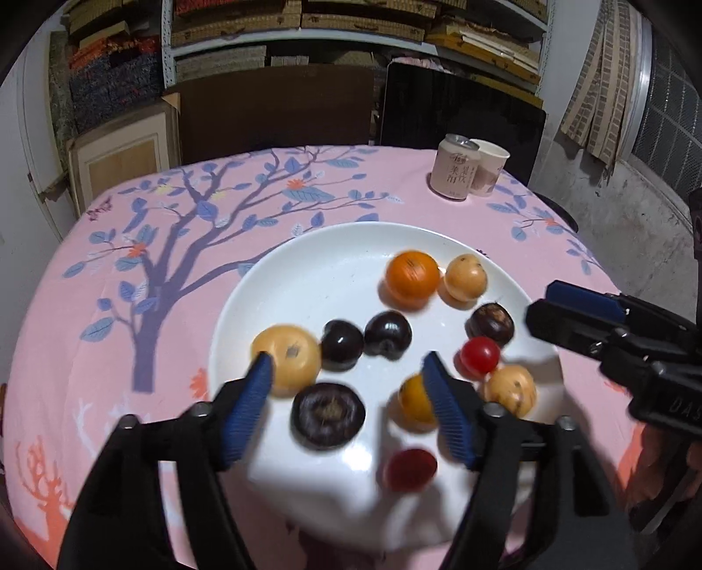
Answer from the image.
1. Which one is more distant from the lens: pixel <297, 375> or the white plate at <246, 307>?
The white plate at <246, 307>.
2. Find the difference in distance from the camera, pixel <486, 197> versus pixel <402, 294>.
18.9 cm.
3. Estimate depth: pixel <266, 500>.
10.8 cm.
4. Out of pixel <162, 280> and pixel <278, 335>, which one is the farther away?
Pixel <162, 280>.
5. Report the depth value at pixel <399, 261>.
21.1 cm.
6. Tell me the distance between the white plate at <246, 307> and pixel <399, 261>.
12.1 cm.
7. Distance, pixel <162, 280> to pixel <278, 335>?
15.9 cm.
